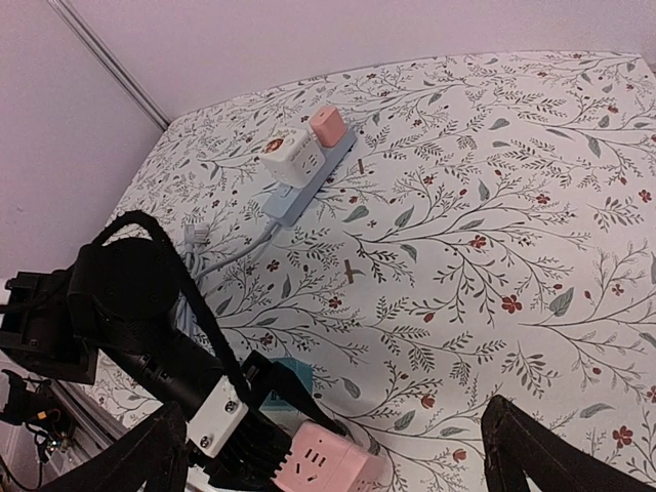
### Can you tell me whether the strip at (308, 182) or the pink cube at (326, 463) is closer to the camera? Answer in a sentence.
The pink cube is closer.

### I'd like the distance from the camera to pixel (95, 418). Answer in centimeters. Answer in a sentence.
Pixel (95, 418) sits about 41.9 cm away.

### Say the depth of pixel (412, 175). Answer in centimeters. Tell me briefly.
Somewhere near 41.9 cm.

### I want to know how far pixel (46, 202) is from the camera. Answer in centimeters. Tell me briefly.
Somewhere near 62.3 cm.

### How far off is pixel (50, 159) from whoever took this picture? Answer in centimeters. Tell me briefly.
Close to 62.3 cm.

### From where this photo was taken, how far away is pixel (95, 165)? Answer in centimeters. Tell me briefly.
Roughly 73.8 cm.

### Next: pixel (599, 399) or pixel (337, 386), which is closer to the camera? Answer in a sentence.
Pixel (599, 399) sits closer.

### I want to know how far the strip at (308, 182) is from the pink cube at (326, 463). Answer in centimeters. Tell me briefly.
Approximately 32.5 cm.

